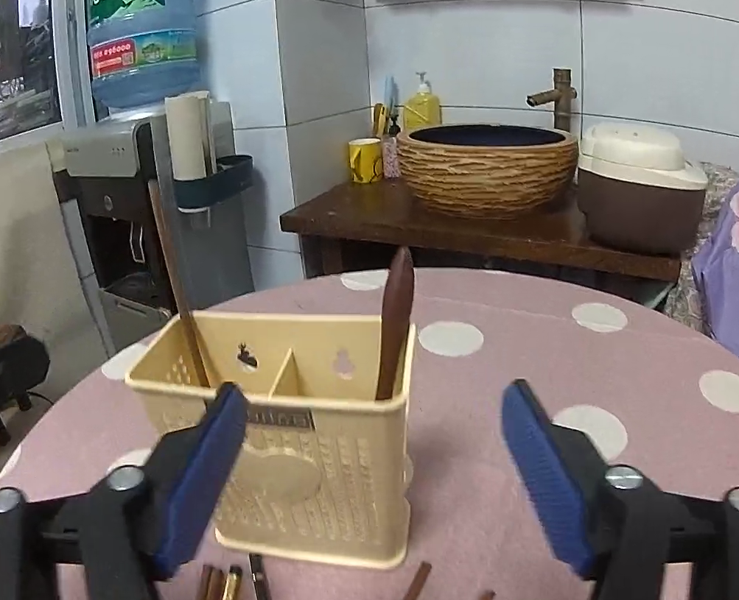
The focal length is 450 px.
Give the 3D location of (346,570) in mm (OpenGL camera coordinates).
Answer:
(-15, -179, -261)

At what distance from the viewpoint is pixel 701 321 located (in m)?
0.620

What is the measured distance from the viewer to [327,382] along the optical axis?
26.3 centimetres

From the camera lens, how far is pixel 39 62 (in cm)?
79.9

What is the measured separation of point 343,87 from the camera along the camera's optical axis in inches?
42.39

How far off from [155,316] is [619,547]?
1.032m

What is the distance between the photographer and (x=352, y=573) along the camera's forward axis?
25.8 cm

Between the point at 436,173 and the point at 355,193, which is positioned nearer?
the point at 436,173

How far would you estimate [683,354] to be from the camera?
1.353ft

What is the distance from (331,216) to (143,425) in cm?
61.2

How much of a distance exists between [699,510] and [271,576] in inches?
10.61

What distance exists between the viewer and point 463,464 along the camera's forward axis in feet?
1.101

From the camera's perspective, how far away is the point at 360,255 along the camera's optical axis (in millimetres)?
976

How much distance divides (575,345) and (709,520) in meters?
0.423

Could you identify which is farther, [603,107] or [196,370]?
[603,107]

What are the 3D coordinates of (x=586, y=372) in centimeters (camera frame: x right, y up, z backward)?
(21.7, -7.6, -41.6)

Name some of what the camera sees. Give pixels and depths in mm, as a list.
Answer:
- cream two-compartment utensil holder (300, 428): 196 mm
- round table (631, 384): 389 mm
- dark wooden handle (396, 333): 231 mm
- brown chopstick (178, 288): 250 mm

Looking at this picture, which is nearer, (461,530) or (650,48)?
(461,530)
